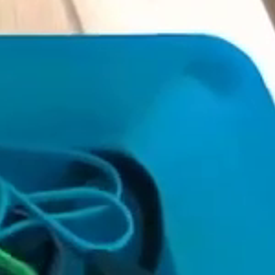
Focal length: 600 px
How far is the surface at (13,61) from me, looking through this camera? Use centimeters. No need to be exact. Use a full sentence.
In this image, the depth of the surface at (13,61) is roughly 19 centimeters.
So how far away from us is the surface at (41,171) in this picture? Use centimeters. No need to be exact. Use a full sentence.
The distance between the lens and the surface at (41,171) is 24 centimeters.
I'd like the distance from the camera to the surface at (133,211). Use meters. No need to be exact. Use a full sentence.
The depth of the surface at (133,211) is 0.23 meters.
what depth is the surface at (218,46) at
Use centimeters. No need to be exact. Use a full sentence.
The surface at (218,46) is at a depth of 22 centimeters.
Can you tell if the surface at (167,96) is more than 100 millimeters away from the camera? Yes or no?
yes
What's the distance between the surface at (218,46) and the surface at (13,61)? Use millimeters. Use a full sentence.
The surface at (13,61) lies at a distance from the surface at (218,46) of about 71 millimeters.
